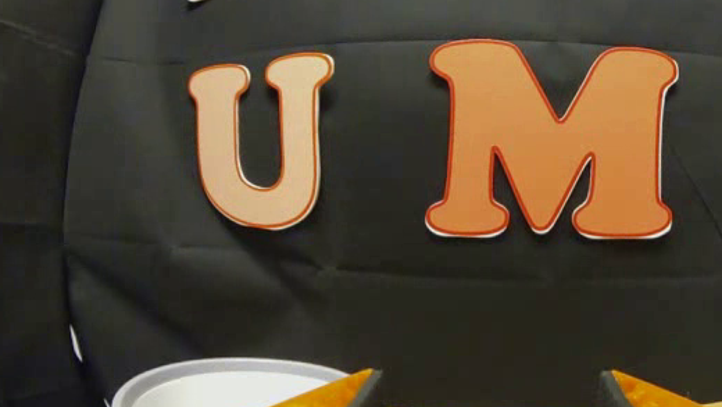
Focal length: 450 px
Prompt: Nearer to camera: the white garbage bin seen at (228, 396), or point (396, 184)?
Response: white garbage bin seen at (228, 396)

